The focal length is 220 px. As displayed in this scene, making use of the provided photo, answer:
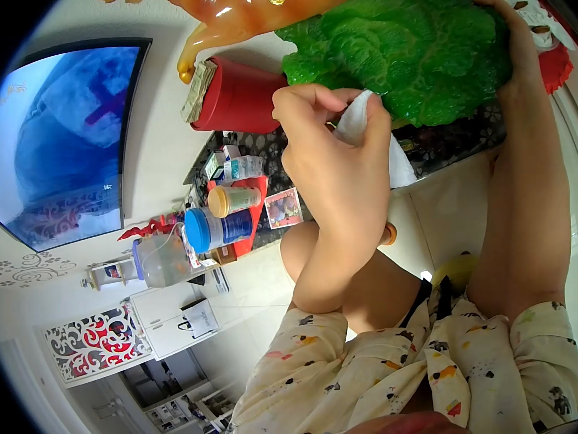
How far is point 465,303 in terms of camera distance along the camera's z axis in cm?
29.4

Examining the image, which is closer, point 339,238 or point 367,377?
point 339,238

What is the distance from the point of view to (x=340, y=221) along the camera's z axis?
149 mm

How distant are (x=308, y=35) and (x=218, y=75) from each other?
28.8 cm

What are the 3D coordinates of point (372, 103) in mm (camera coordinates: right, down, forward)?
(60, -85, 141)

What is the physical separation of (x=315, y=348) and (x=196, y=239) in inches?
17.52

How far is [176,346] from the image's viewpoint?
1.877 meters

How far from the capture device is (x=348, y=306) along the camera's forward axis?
15.18 inches

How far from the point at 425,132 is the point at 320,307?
0.954 ft

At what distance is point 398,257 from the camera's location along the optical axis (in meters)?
0.694

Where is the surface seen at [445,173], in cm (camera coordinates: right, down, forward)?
(94.9, -27.8, 109.5)

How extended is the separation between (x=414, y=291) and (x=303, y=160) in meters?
0.423

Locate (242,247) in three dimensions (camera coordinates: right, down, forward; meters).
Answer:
(-0.168, 0.108, 0.777)

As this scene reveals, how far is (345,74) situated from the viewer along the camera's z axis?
15.1cm

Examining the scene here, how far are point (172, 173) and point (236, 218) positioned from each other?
0.473m

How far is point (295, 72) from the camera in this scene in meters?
0.179

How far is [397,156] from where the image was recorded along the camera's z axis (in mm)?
162

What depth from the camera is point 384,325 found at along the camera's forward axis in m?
0.363

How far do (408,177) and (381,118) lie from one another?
60 millimetres
